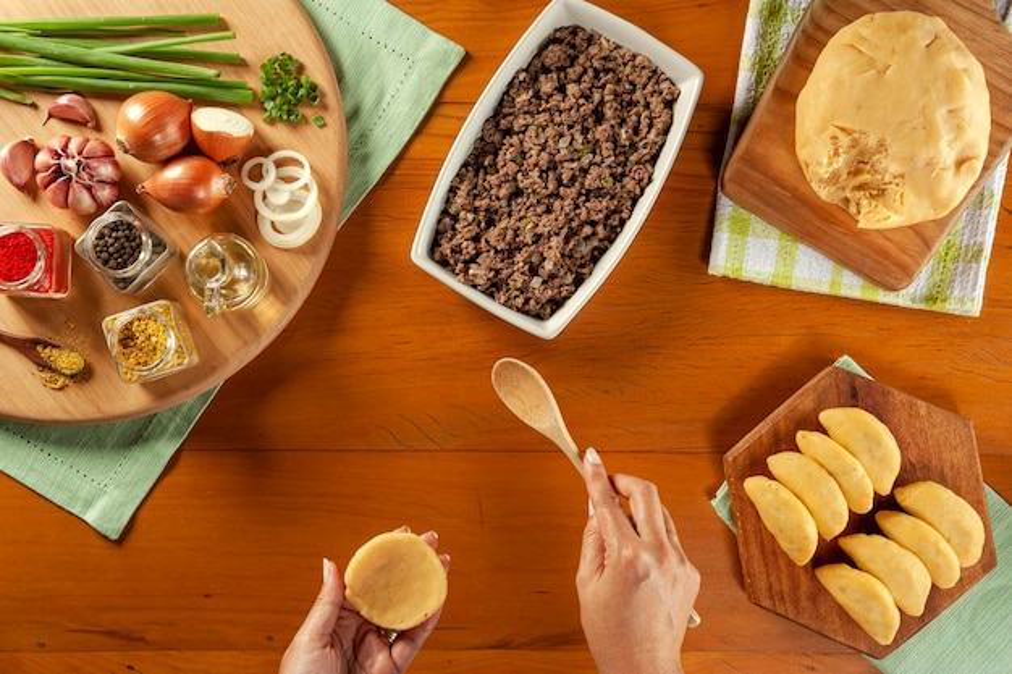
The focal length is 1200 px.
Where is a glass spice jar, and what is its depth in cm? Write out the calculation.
Location: (125, 248)
Endpoints: (91, 223), (159, 273)
Size in pixels = sqrt((159 - 91)^2 + (273 - 223)^2) = 84 px
Physical size: about 6.4 cm
Distance = focal length * physical size / size in pixels = 1200 * 6.4 / 84 = 91.4 cm
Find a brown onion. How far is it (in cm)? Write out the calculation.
Location: (189, 185)
Endpoints: (138, 186), (235, 183)
Size in pixels = sqrt((235 - 138)^2 + (186 - 183)^2) = 97 px
Physical size: about 7.3 cm
Distance = focal length * physical size / size in pixels = 1200 * 7.3 / 97 = 90.3 cm
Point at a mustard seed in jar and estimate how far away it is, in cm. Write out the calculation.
Location: (149, 341)
Endpoints: (105, 338), (193, 345)
Size in pixels = sqrt((193 - 105)^2 + (345 - 338)^2) = 88 px
Physical size: about 6.7 cm
Distance = focal length * physical size / size in pixels = 1200 * 6.7 / 88 = 91.4 cm
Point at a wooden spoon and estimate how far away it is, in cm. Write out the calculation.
Location: (540, 414)
Endpoints: (501, 359), (699, 624)
Size in pixels = sqrt((699 - 501)^2 + (624 - 359)^2) = 331 px
Physical size: about 26.4 cm
Distance = focal length * physical size / size in pixels = 1200 * 26.4 / 331 = 95.7 cm
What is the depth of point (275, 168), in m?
0.94
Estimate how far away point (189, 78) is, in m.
0.93
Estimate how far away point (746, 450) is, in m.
0.96
